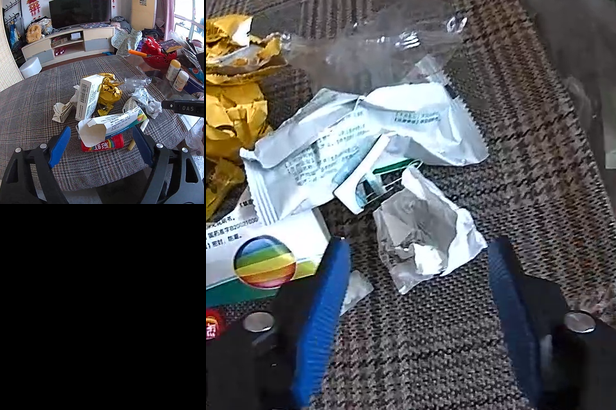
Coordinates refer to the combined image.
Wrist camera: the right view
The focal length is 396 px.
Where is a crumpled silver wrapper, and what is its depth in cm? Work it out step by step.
Position in the image: (426, 238)
Endpoints: (400, 190), (446, 274)
Apparent size = sqrt((446 - 400)**2 + (274 - 190)**2) = 96 px
True size ~ 4.4 cm
Depth = focal length * true size / apparent size = 396 * 4.4 / 96 = 18.2 cm
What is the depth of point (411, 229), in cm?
17.7
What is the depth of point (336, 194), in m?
0.169
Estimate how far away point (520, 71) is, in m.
0.229
